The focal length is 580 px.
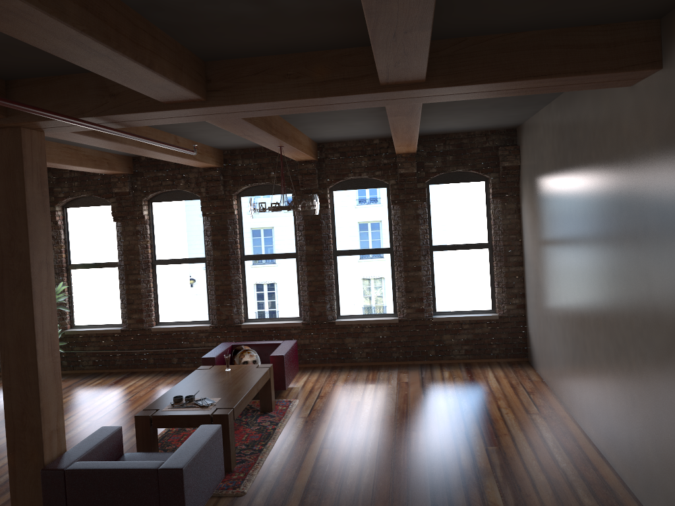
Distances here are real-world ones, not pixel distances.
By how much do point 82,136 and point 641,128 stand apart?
14.7 ft

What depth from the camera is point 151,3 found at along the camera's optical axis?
113 inches

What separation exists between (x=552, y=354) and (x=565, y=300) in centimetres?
109

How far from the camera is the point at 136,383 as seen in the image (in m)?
8.58

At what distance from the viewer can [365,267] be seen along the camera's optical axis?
29.4 ft

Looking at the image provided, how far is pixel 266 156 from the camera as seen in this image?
29.2 feet

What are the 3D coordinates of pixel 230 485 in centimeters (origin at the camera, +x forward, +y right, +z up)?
(505, -93, -224)

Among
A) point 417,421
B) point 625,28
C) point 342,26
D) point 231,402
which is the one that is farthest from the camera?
point 417,421

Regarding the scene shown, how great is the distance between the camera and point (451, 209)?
881 centimetres

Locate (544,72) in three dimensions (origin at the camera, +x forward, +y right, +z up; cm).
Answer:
(369, 131, 97)

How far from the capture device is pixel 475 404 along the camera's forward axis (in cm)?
680

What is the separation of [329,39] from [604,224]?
2.83 metres

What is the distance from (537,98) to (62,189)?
725cm

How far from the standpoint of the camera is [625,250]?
443 cm

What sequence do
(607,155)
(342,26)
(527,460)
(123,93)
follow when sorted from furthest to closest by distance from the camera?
(527,460)
(607,155)
(123,93)
(342,26)

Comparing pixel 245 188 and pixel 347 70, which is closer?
pixel 347 70

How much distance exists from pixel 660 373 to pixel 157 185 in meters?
7.38

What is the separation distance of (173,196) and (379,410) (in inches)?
188

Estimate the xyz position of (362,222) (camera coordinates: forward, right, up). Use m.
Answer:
(8.98, 0.39, 0.06)

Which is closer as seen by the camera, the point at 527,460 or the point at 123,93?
the point at 123,93

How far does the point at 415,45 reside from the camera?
292cm

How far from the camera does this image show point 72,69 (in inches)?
156

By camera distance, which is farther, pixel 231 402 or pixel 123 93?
pixel 231 402
